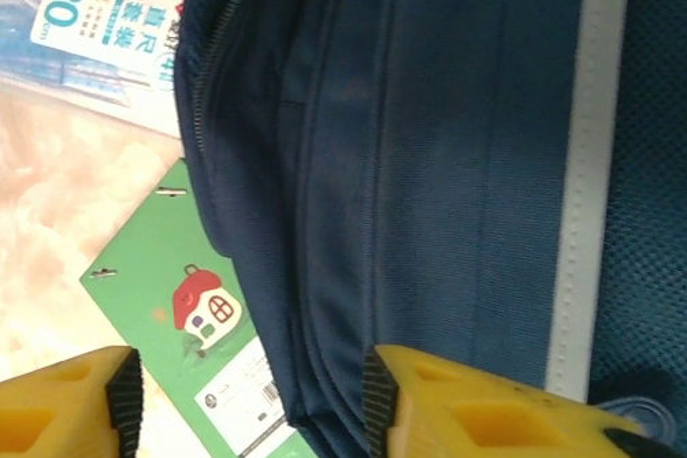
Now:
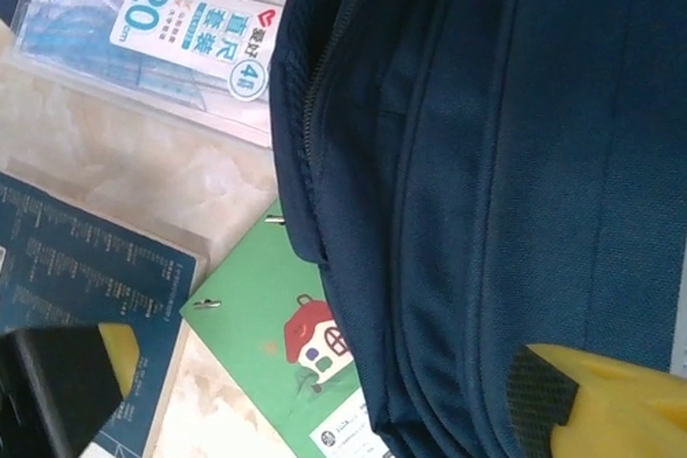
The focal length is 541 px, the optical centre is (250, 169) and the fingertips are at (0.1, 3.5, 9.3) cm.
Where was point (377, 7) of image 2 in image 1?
out of view
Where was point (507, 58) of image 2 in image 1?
[392, 43]
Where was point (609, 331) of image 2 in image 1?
[496, 314]
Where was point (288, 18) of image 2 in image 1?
[186, 11]
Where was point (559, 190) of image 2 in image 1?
[442, 176]
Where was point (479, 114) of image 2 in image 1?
[370, 100]
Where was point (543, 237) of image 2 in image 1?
[430, 224]
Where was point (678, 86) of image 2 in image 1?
[549, 66]
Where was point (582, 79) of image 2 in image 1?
[462, 63]
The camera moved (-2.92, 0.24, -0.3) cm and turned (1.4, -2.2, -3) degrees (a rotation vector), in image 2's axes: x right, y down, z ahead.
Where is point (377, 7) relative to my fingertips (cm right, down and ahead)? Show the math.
Match in image 1: out of view, so can't triangulate
Estimated depth ≈ 20.3 cm
Right of the camera = (x - centre x) · depth / focal length = (377 - 250) · 20.3 / 541 = 4.8 cm
Down from the camera = (y - centre y) · depth / focal length = (7 - 169) · 20.3 / 541 = -6.1 cm
From the fingertips = (right, down, depth) - fingertips = (4.8, -6.1, 20.3) - (0.1, 3.5, 9.3) = (4.7, -9.6, 11.0) cm
Is that point where the fingertips would close? no
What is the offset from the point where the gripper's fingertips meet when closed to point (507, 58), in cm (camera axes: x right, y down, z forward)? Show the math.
Match in image 1: (392, 43)
Lens distortion: small
With the camera's turn undone = (392, 43) rotated by (-1.4, 2.2, 3) degrees = (420, 64)
Parallax in x = 420 - 507 = -87 px
Pixels from centre = 420 - 250 = 170 px
Depth = (focal length · move right - pixels from centre · move ahead) / parallax = (541 · (-2.92) - 170 · (-0.3)) / (-87) = (-1579.72 - (-51)) / (-87) = -1528.72 / (-87) = 17.6 cm
Right of the camera = (x - centre x) · depth / focal length = (507 - 250) · 17.6 / 541 = 8.4 cm
Down from the camera = (y - centre y) · depth / focal length = (58 - 169) · 17.6 / 541 = -3.6 cm
From the fingertips = (right, down, depth) - fingertips = (8.4, -3.6, 17.6) - (0.1, 3.5, 9.3) = (8.3, -7.1, 8.3) cm
Is that point where the fingertips would close? no
